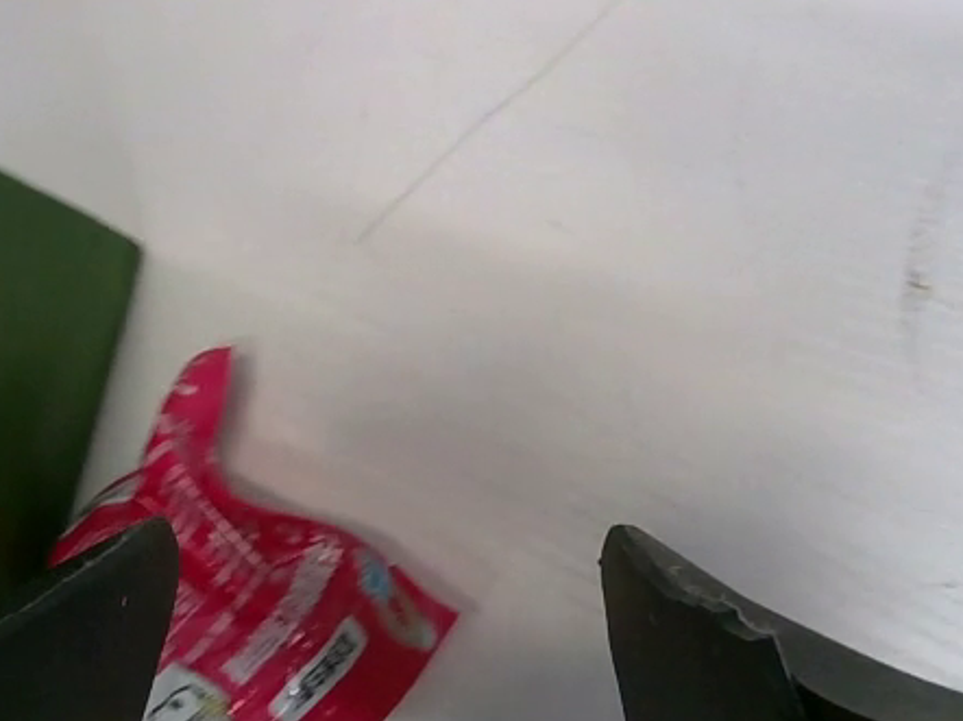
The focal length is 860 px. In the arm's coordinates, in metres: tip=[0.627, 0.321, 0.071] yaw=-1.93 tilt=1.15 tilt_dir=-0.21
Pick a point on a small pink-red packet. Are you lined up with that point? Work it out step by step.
Small pink-red packet: at (299, 639)
Where the gripper would land if lowered straight down: (445, 565)
Offset right in the image ≈ -0.031 m
Offset up in the image ≈ -0.016 m
Image right, in the arm's axes = (cos(yaw), sin(yaw)) = (cos(-1.93), sin(-1.93)) = (-0.352, -0.936)
Image up, in the arm's axes = (-sin(yaw), cos(yaw)) = (0.936, -0.352)
Move = offset right × image right + offset up × image up = -0.031 × (-0.352, -0.936) + (-0.016) × (0.936, -0.352) = (-0.004, 0.035) m
New position = tip + move = (0.627, 0.321) + (-0.004, 0.035) = (0.623, 0.356) m
Distance to move = √((-0.004)² + 0.035²) = 0.035 m
Lined up (within 0.02 m)? 0.035 ≥ 0.02, so no
